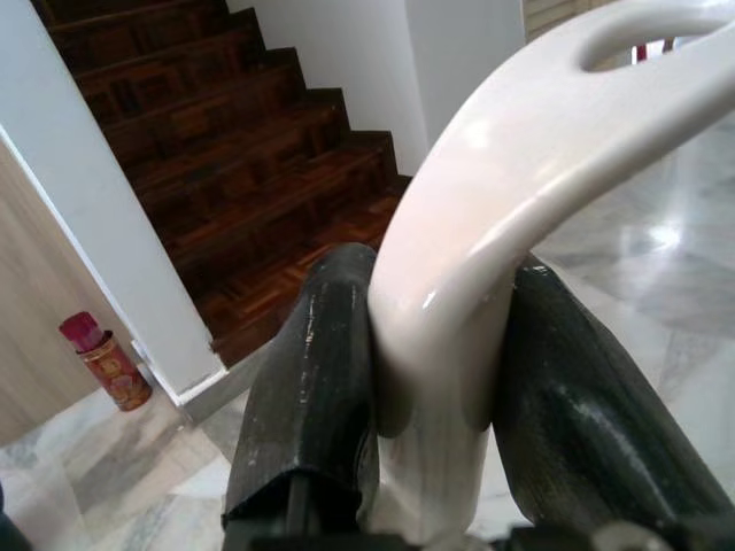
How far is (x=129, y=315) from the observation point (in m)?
1.065

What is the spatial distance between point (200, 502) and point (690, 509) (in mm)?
1165

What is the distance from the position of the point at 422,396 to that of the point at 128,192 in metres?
1.065

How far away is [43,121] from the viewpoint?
878 mm

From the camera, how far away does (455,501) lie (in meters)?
0.088

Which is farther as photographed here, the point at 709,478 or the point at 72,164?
the point at 72,164

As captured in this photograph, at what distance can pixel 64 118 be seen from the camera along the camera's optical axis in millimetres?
893

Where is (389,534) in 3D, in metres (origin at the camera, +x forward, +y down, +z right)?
(0.082, 0.047, 0.004)

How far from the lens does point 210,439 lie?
1.194 m

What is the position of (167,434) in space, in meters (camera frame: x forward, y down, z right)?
(1.253, 0.452, -0.544)

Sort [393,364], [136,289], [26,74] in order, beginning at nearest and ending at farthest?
[393,364]
[26,74]
[136,289]

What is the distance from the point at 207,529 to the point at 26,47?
1.002m

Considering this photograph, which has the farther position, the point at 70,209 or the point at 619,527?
the point at 70,209

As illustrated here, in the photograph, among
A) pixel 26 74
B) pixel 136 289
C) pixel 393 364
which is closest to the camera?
pixel 393 364

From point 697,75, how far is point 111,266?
111.2cm

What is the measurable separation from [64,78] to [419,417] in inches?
41.97

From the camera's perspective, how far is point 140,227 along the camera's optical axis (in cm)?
101.6

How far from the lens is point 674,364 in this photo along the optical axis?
39.99 inches

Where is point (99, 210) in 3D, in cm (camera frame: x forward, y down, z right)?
(96.3, -11.8, -55.8)

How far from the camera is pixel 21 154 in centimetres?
87.7

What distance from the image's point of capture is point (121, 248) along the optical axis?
100.7 centimetres

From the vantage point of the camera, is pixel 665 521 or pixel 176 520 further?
pixel 176 520

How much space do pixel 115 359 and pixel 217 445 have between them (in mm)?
403
